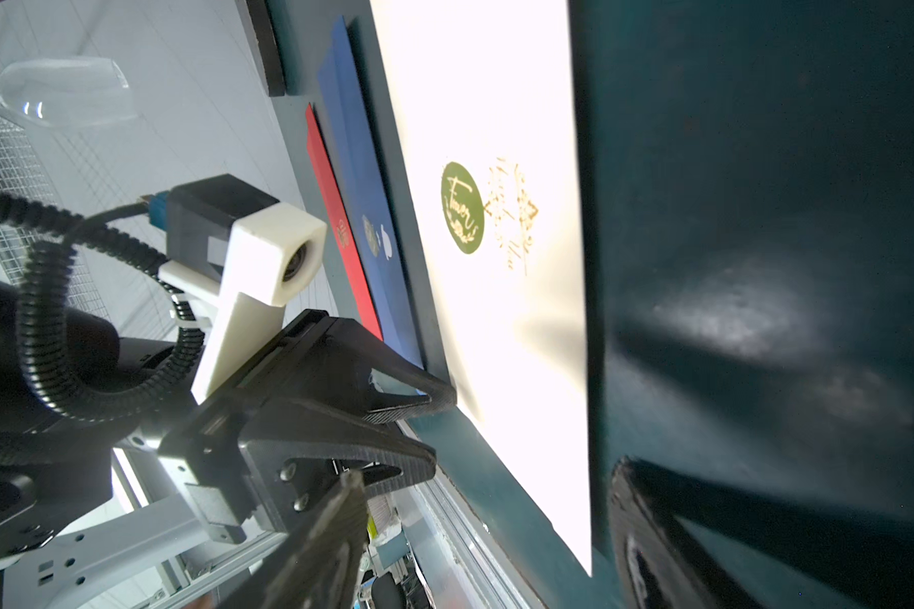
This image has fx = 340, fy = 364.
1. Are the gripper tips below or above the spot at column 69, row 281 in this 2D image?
In the 2D image, the gripper tips are below the spot at column 69, row 281.
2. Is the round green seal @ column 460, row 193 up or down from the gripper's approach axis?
Move the gripper up.
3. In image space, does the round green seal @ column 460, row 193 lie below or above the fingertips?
The round green seal @ column 460, row 193 appears above the fingertips in the photo.
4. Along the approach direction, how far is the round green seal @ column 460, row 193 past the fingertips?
Around 62mm to go.
